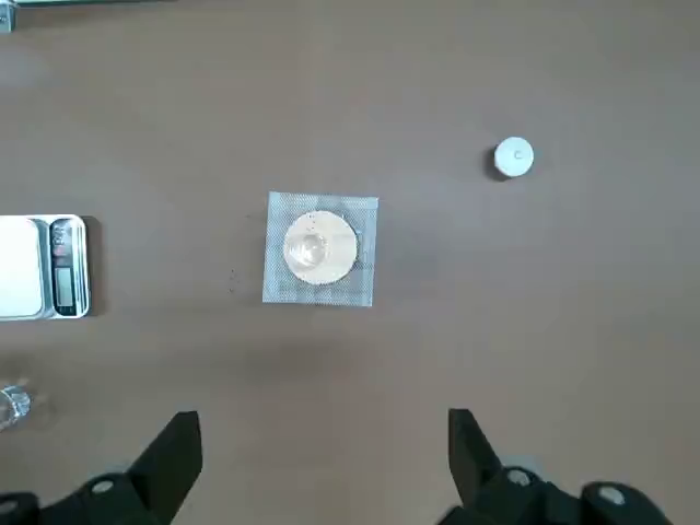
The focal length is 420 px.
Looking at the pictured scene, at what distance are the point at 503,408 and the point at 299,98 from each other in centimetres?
52.8

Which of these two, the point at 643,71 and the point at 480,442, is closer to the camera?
the point at 480,442

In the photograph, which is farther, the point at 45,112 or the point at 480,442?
the point at 45,112

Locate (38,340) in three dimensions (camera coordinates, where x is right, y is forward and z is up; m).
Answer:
(-0.466, 0.625, -0.114)

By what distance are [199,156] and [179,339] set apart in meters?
0.266

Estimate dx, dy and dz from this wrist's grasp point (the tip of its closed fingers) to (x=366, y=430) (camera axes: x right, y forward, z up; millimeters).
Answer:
(31, 458, -187)

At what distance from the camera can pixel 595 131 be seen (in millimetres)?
582

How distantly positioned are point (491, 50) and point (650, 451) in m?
0.610

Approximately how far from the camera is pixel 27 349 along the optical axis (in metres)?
0.627

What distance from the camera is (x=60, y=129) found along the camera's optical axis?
608mm

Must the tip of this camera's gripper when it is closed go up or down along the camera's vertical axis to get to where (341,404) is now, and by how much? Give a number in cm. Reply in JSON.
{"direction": "down", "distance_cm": 14.8}

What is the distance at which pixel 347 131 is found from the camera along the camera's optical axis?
23.41 inches

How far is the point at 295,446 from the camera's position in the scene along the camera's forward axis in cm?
61.9

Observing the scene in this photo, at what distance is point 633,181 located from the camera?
0.584 m

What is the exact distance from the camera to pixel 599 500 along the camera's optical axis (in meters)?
0.089

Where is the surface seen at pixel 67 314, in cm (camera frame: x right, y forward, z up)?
(-40.4, 59.8, -7.1)

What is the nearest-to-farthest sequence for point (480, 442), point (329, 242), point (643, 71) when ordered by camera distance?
point (480, 442) → point (329, 242) → point (643, 71)

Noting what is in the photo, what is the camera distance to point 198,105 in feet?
1.969

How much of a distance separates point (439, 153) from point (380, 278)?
193 millimetres

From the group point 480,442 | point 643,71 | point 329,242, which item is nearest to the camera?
point 480,442

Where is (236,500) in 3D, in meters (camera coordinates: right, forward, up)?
(-0.170, 0.626, -0.352)

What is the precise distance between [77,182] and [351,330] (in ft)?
1.488

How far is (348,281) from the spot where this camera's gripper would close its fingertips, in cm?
33.2

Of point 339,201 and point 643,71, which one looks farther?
point 643,71

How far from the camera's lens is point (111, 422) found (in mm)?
627

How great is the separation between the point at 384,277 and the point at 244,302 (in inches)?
8.06

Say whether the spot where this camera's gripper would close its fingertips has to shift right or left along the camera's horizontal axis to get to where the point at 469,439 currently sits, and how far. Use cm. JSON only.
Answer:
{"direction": "right", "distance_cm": 4.2}
